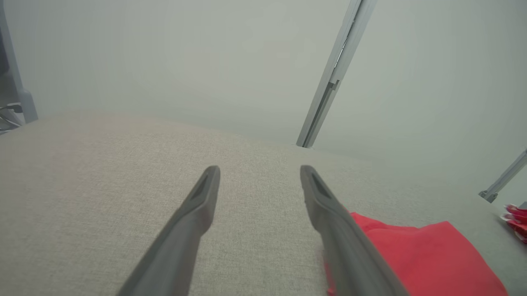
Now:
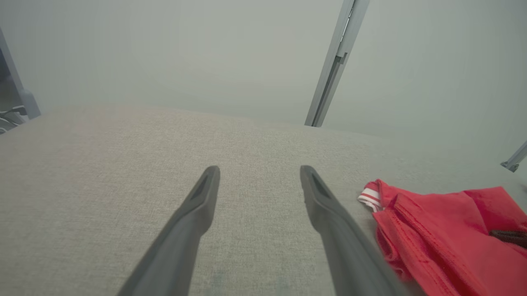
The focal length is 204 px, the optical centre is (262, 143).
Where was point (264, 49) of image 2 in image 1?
[262, 70]
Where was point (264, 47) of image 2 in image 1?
[262, 68]
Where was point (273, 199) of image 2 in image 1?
[260, 216]
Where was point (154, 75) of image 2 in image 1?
[154, 87]
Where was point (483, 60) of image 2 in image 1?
[465, 95]
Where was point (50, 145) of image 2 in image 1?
[50, 150]
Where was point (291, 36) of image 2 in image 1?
[288, 61]
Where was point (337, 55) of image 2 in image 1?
[330, 81]
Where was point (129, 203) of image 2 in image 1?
[125, 212]
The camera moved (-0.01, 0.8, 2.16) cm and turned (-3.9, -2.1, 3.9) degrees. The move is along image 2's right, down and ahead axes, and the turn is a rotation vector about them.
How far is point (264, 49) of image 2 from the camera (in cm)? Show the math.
Same point in image 1: (262, 70)
Lens distortion: small
Without the rotation = (262, 70) rotated by (3.9, 2.1, -3.9) degrees = (264, 54)
Disparity in y = 54 − 49 = 5 px, too small to triangulate
Depth ≈ 60.5 cm
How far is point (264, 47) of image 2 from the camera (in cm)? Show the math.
Same point in image 1: (262, 68)
Lens distortion: small
Without the rotation = (262, 68) rotated by (3.9, 2.1, -3.9) degrees = (264, 52)
Disparity in y = 52 − 47 = 5 px, too small to triangulate
Depth ≈ 60.1 cm
